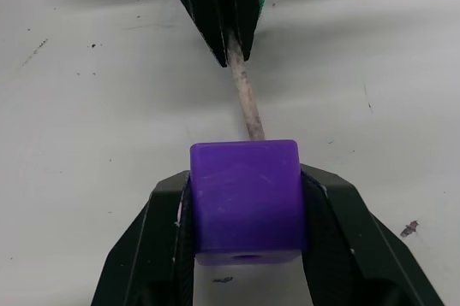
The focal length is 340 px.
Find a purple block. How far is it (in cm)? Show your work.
Pixel: (246, 182)
Edges: (193, 205), (302, 200)
Size in pixels = √((302 - 193)² + (205 - 200)²) = 109 px
Real size ≈ 2.6 cm
Distance = focal length × real size / size in pixels = 340 × 2.6 / 109 = 8.1 cm
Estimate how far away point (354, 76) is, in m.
0.123
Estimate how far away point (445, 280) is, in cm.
9.5
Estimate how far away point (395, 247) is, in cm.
6.3
